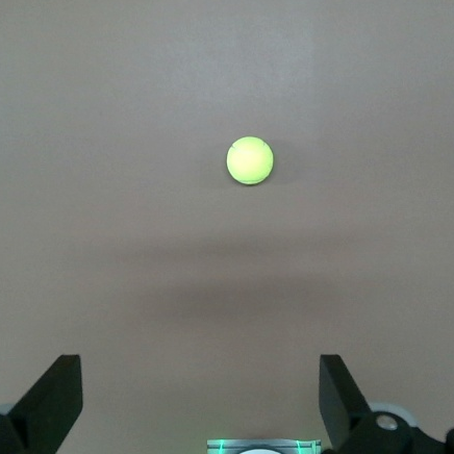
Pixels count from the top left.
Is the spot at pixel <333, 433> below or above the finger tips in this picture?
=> The spot at pixel <333, 433> appears below the finger tips in the picture.
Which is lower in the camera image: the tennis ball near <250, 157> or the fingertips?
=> The fingertips are lower in the camera image.
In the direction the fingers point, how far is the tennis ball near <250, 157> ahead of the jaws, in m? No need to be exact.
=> I'd say 0.40 m.
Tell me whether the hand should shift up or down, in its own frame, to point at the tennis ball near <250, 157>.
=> In gripper coordinates, pointing straight at the tennis ball near <250, 157> requires the gripper to move up.
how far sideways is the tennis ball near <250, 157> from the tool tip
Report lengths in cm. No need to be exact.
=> 4 cm right to line up with the tennis ball near <250, 157>.
